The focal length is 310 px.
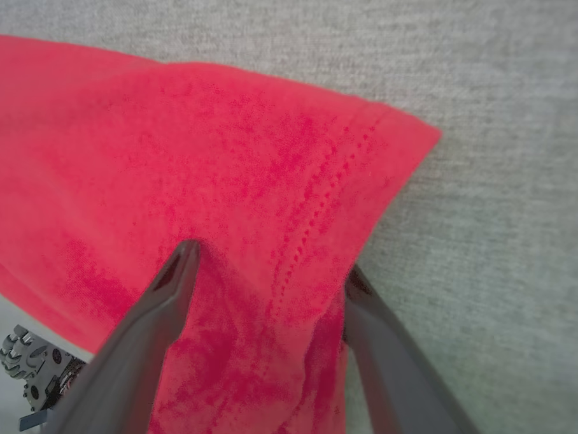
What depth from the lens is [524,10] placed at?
0.077m

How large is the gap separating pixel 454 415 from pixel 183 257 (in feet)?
0.249

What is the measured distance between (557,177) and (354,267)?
5.2 cm

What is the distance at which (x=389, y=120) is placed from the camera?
0.275 ft

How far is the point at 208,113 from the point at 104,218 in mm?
67

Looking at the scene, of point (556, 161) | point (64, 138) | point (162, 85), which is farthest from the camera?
point (64, 138)

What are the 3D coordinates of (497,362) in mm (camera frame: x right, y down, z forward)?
(56, 39, 90)

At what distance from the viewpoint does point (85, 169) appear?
123mm

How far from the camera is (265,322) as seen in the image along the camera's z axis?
10.1cm

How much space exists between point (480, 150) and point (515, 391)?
0.065m

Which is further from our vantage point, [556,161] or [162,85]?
[162,85]

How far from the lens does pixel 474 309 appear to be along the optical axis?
8.9 centimetres

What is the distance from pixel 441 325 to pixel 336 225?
0.041 metres

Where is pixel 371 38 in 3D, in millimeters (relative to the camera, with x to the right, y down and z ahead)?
(22, -48, 87)

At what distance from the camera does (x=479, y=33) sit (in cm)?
8.0

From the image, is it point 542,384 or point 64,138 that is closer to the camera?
point 542,384

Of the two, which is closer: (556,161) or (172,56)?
(556,161)

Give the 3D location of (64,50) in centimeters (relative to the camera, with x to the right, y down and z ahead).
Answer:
(-9.6, -7.2, 12.1)

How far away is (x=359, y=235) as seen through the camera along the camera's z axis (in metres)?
0.088

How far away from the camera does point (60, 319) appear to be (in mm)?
147

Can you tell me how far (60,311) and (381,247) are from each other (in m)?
0.150

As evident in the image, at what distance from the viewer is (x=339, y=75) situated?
0.298 ft

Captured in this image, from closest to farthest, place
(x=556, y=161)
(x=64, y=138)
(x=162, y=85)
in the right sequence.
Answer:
(x=556, y=161) → (x=162, y=85) → (x=64, y=138)
